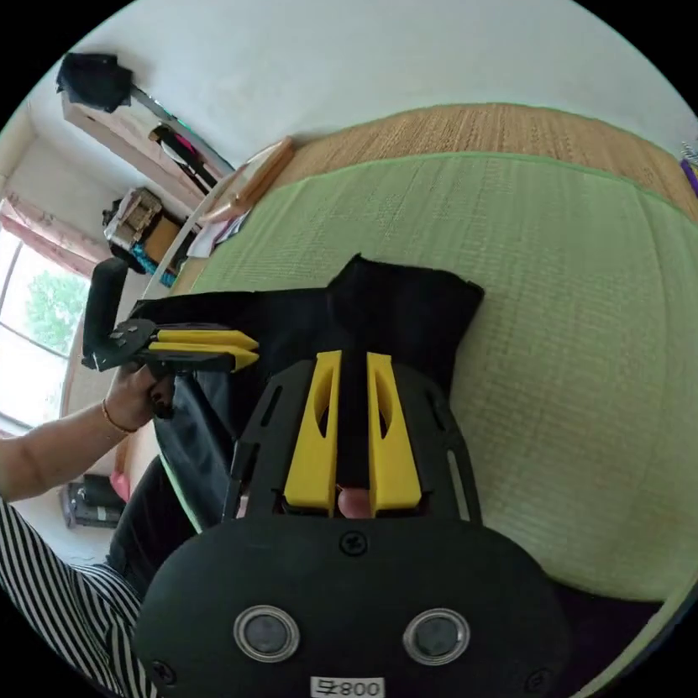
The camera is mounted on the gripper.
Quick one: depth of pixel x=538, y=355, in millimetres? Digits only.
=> 186
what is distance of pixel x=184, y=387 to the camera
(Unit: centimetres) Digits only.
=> 43.0
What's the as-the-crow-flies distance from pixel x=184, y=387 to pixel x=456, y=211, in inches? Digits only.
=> 23.4
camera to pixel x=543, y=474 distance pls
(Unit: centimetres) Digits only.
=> 14.6
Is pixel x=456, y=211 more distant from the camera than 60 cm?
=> No.
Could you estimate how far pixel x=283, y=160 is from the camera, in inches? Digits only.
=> 29.8
